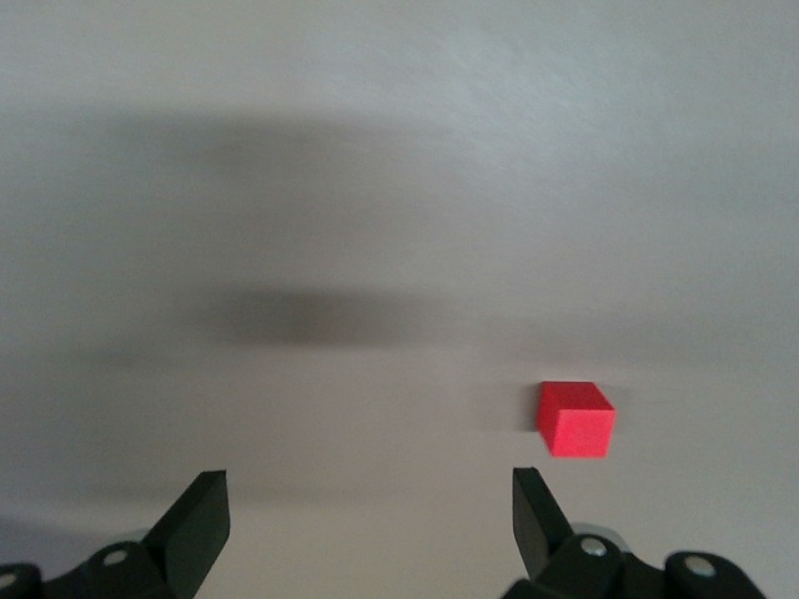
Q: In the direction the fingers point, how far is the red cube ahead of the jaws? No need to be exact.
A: 123 millimeters in the pointing direction.
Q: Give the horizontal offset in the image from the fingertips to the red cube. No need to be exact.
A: My estimate is 117 millimeters to the right.
